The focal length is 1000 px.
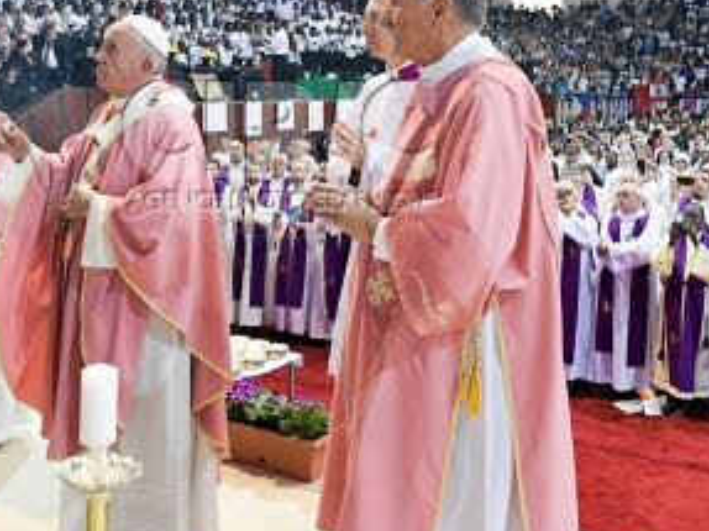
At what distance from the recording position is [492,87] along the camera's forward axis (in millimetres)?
2791

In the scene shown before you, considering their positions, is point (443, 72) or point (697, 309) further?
point (697, 309)

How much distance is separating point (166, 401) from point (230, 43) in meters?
14.7

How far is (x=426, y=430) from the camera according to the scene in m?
2.85

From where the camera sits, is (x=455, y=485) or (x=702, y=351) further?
(x=702, y=351)

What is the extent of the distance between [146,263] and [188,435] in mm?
692

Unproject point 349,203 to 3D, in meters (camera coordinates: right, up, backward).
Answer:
(-0.02, 0.18, -2.92)

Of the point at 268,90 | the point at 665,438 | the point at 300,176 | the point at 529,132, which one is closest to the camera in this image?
the point at 529,132

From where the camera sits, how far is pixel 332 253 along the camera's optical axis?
916cm

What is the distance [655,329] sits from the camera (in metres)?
7.87

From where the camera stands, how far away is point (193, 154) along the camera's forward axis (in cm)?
378

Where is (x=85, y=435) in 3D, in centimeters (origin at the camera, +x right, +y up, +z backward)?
(-42, -26, -155)

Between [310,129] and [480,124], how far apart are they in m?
12.5

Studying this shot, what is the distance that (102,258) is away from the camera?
360cm

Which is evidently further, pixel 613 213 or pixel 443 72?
pixel 613 213

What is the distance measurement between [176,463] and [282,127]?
1101 centimetres

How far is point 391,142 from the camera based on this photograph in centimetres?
311

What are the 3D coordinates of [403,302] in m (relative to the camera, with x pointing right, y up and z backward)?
(0.13, -0.10, -2.78)

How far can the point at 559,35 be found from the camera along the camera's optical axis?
26650mm

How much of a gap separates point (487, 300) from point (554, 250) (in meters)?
0.28

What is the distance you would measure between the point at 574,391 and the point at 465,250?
578cm

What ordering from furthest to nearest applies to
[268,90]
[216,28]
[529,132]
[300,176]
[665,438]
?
1. [216,28]
2. [268,90]
3. [300,176]
4. [665,438]
5. [529,132]

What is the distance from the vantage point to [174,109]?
378cm
